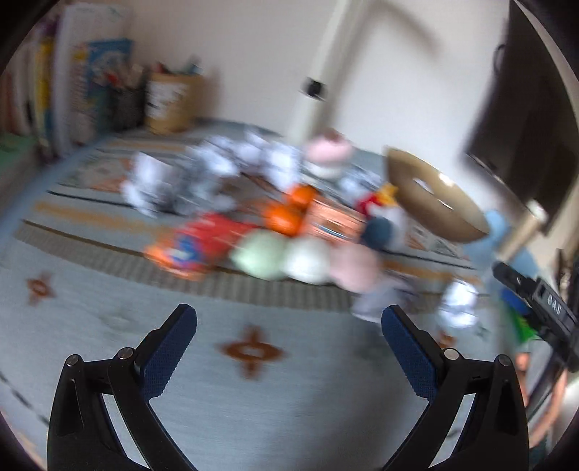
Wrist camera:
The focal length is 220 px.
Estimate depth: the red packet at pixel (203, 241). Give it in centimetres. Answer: 16.1 centimetres.
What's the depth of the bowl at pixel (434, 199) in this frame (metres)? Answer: 0.260 metres.
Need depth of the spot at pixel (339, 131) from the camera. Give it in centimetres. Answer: 43.4 centimetres.
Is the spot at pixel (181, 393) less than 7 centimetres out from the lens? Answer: No.
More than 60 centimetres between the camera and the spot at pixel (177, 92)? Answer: No.
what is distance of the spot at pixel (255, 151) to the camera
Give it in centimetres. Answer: 26.5 centimetres.
